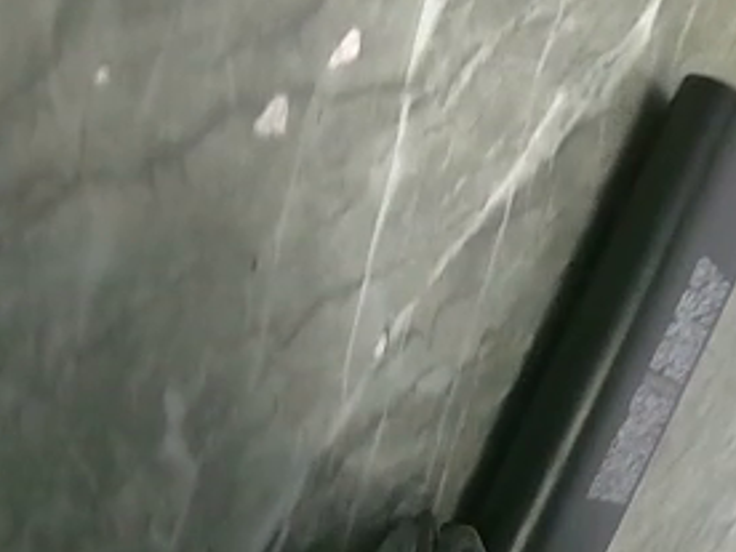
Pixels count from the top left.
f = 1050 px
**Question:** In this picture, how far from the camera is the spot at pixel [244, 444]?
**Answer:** 4.5 in

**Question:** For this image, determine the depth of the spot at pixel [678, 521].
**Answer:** 9.6 in

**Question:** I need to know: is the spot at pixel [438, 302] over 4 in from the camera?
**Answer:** yes

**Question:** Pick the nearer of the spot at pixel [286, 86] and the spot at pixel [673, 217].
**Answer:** the spot at pixel [286, 86]

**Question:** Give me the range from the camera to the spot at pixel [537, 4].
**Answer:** 5.1 in

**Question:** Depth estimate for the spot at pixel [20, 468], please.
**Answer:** 3.7 in

